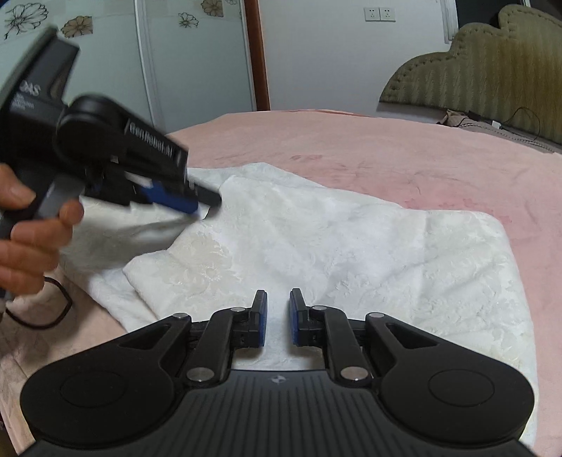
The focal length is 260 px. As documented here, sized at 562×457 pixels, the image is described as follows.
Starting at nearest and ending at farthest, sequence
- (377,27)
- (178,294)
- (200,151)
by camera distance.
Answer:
(178,294), (200,151), (377,27)

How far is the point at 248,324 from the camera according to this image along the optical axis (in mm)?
98

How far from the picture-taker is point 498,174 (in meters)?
0.319

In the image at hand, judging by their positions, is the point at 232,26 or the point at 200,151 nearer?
the point at 200,151

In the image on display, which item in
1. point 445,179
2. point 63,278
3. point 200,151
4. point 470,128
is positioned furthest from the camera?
point 470,128

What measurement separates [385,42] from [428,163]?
1131 millimetres

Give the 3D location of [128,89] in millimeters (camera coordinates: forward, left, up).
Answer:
(766, 598, 573)

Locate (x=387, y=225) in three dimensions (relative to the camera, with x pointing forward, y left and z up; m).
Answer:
(0.172, -0.073, 0.008)

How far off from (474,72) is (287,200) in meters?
1.316

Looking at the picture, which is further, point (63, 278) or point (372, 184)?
point (372, 184)

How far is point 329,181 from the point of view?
0.333 metres

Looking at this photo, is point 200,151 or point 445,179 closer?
point 445,179

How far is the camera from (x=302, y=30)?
1.170 metres

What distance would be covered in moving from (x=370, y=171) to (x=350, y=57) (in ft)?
3.981

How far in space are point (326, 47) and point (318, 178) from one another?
1.306 metres

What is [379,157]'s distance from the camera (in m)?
0.391

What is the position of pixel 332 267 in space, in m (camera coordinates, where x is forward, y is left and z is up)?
(0.157, -0.031, -0.018)

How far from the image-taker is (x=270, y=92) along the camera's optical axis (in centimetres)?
151.2

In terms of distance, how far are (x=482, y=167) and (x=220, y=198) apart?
43.1 centimetres

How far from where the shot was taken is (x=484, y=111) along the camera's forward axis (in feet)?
2.834

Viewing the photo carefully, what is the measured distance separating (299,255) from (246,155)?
335 mm

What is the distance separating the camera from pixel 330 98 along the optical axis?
1354 mm

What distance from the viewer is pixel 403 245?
0.158 metres
